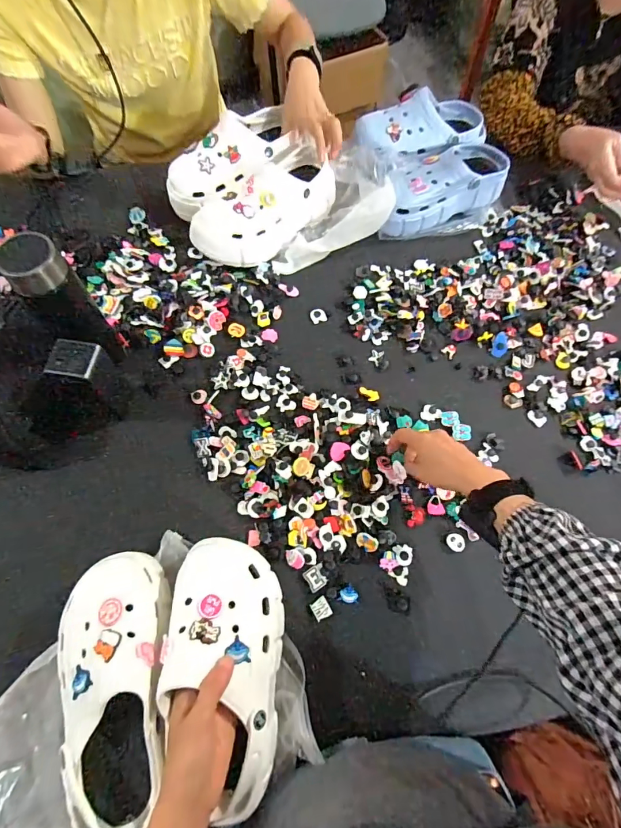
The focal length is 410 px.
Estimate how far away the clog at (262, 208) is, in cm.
67.8
